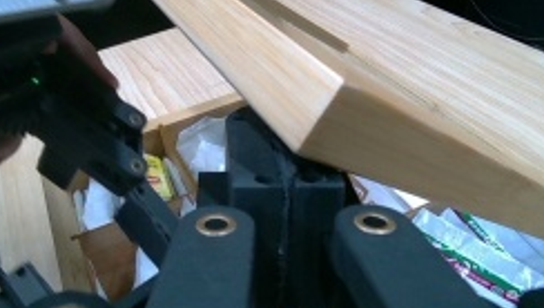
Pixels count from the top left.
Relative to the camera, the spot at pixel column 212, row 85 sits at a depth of 48.0 cm.
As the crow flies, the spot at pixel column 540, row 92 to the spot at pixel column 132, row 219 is 39.8 cm.
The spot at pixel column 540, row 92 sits 44.8 cm from the camera.
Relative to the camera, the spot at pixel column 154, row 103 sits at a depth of 46.2 cm.
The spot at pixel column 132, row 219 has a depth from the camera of 19.0 cm.
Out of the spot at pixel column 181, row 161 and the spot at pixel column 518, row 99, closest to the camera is the spot at pixel column 181, row 161.
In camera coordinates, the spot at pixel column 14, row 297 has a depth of 14.5 cm.
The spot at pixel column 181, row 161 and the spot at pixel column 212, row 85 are 19.2 cm apart.
